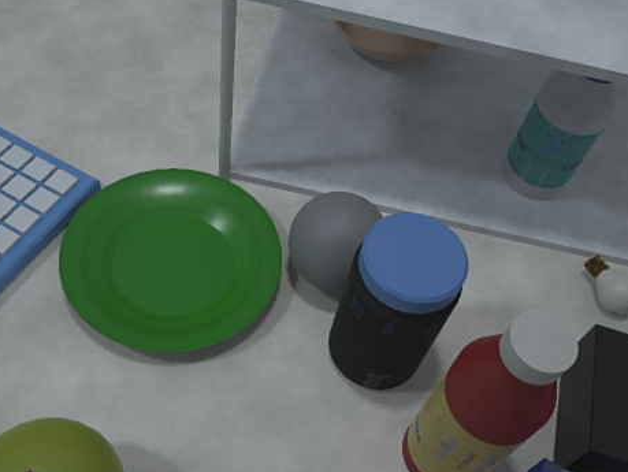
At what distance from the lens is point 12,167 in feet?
1.582

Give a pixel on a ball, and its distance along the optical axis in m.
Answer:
[330,237], 0.427 m

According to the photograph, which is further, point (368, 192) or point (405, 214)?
point (368, 192)

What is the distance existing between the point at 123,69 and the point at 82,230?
0.170m

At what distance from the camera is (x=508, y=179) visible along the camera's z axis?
54.0cm

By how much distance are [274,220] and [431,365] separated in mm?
151

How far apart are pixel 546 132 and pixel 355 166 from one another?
14.0cm

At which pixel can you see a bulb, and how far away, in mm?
[613, 286], 479 mm

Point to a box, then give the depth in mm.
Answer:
(613, 412), 394 mm

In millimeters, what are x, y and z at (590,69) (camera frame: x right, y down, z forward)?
(153, -92, 389)

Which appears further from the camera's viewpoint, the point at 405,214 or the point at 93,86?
the point at 93,86

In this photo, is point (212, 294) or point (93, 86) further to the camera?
point (93, 86)

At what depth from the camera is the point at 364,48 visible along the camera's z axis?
1.882ft

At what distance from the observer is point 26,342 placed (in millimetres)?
428

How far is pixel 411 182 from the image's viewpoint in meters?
0.532

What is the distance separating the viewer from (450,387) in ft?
1.101

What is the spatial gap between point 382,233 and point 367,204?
79 mm

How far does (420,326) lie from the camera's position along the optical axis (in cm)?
36.4

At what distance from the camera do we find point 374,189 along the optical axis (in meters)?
0.523

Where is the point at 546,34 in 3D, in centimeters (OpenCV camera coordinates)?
(13.1, -11.4, 39.8)
